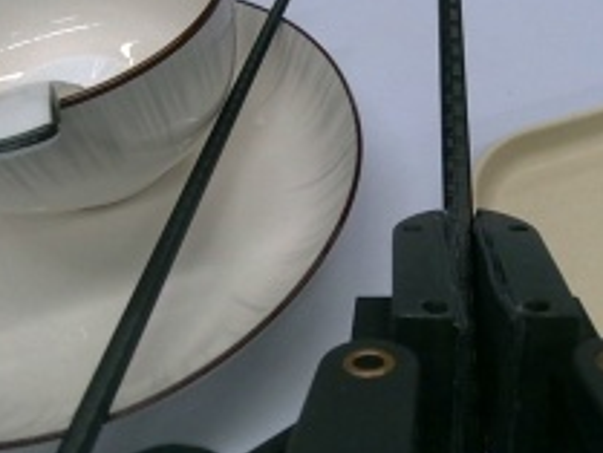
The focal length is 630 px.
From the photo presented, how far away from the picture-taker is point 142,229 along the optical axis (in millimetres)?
219

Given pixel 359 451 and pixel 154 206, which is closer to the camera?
pixel 359 451

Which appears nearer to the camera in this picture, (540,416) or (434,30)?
(540,416)

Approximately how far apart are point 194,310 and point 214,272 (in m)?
0.014

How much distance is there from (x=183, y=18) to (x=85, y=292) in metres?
0.098

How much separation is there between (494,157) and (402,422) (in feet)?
0.550

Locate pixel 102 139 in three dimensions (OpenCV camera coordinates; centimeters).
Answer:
(-5.0, -2.2, 17.0)

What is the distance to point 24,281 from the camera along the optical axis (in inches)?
8.40

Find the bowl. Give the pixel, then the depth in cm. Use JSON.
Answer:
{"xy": [1, 41], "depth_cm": 23.0}

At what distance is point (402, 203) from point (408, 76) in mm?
67

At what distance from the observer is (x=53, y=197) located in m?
0.184

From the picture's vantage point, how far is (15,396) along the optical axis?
18.2cm

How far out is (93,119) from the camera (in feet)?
0.539

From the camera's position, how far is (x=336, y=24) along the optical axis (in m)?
0.283

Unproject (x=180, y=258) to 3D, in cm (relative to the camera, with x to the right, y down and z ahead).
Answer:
(-3.8, 1.0, 21.1)

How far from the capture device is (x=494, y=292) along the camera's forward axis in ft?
0.249

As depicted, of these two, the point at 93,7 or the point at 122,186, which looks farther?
the point at 93,7

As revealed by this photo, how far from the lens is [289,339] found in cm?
19.3
